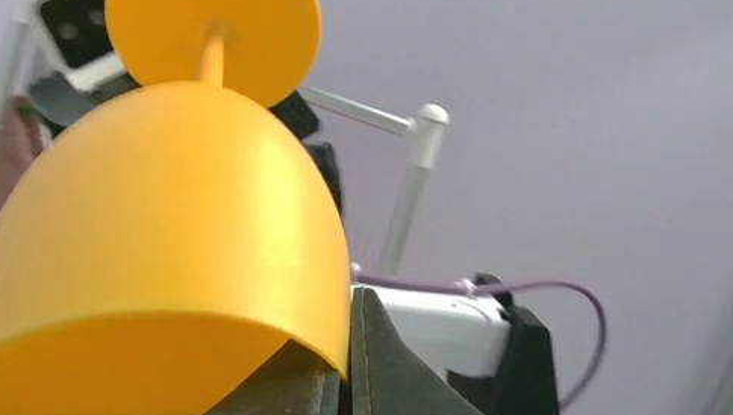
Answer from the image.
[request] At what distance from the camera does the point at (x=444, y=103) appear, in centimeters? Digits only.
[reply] 86.0
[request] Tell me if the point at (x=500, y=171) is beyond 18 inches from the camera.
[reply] yes
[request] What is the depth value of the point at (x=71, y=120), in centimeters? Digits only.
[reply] 31.5
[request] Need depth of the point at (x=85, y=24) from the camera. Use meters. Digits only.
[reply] 0.364
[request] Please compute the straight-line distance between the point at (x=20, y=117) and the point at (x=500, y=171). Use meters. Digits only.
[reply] 0.607
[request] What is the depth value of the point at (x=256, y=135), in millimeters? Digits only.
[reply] 135
